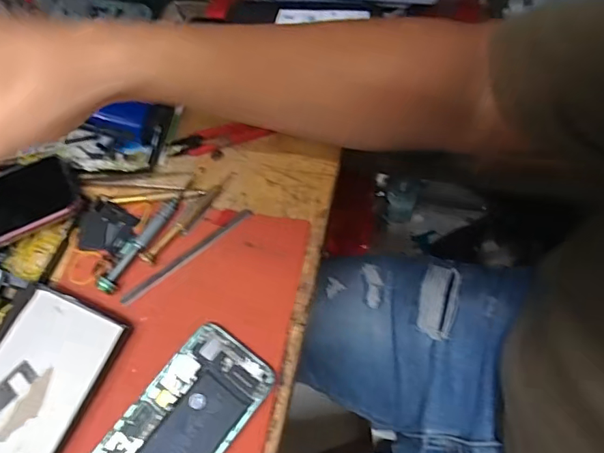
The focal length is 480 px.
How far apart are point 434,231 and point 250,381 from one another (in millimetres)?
739

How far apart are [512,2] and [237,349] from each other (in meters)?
0.544

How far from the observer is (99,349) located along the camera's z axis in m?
0.372

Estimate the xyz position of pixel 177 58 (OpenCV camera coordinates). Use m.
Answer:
(-0.067, -0.091, 0.263)

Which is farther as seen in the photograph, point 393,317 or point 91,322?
point 393,317

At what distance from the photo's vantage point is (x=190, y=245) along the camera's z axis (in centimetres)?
41.7

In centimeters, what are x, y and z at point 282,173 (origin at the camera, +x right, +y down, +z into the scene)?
(-1.8, -4.9, 44.9)

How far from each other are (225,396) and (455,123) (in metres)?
0.254

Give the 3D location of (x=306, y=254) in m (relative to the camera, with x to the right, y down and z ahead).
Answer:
(0.004, 0.023, 0.411)

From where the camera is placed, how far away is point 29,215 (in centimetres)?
44.0

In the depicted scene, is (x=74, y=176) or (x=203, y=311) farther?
(x=74, y=176)

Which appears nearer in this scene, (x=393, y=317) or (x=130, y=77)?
(x=130, y=77)

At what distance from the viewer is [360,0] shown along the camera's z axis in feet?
1.705

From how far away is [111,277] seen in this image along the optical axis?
0.406 metres

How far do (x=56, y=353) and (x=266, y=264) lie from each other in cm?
17.8

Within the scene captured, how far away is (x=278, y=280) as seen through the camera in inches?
15.94

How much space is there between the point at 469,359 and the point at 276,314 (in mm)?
223

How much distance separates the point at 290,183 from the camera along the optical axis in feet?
1.455

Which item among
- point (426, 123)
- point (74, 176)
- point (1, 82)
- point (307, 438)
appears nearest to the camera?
point (1, 82)

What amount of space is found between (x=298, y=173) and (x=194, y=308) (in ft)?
0.499

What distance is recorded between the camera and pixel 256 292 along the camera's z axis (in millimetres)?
399

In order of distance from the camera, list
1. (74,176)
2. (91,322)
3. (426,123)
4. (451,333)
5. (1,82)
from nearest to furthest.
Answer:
1. (1,82)
2. (426,123)
3. (91,322)
4. (74,176)
5. (451,333)

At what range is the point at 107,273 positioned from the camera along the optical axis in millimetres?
408
